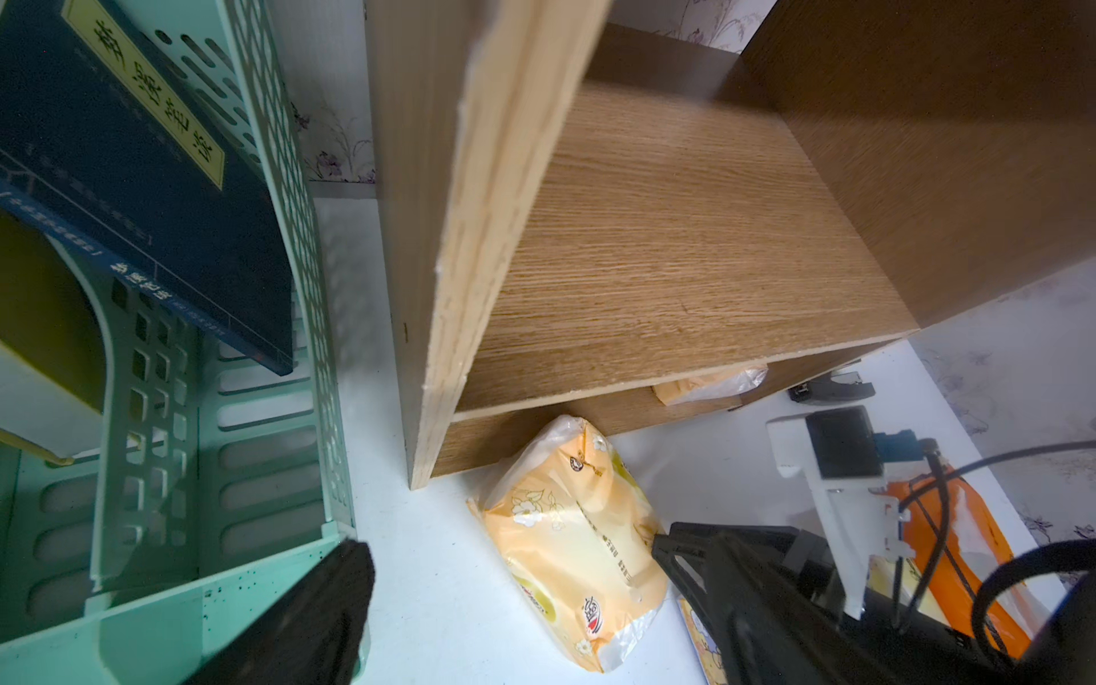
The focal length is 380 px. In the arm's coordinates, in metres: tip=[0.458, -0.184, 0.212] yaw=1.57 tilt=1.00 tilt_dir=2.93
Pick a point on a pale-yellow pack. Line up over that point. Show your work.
Pale-yellow pack: at (568, 519)
Spot straight below the gripper: (451, 560)
Gap right in the image ≈ 0.063 m
Gap up in the image ≈ 0.020 m
Image right, in the arm's axes = (cos(yaw), sin(yaw)) = (cos(1.57), sin(1.57)) = (0.001, 1.000)
Image up, in the arm's axes = (-sin(yaw), cos(yaw)) = (-1.000, 0.001)
Move = gap right · image right + gap up · image up = 0.063 · (0.001, 1.000) + 0.020 · (-1.000, 0.001) = (-0.020, 0.063) m
New position = tip + move = (0.458, -0.184) + (-0.020, 0.063) = (0.438, -0.121) m
Distance to move = √((-0.020)² + 0.063²) = 0.066 m
Lined up to begin with (within 0.02 m)? 0.066 ≥ 0.02, so no
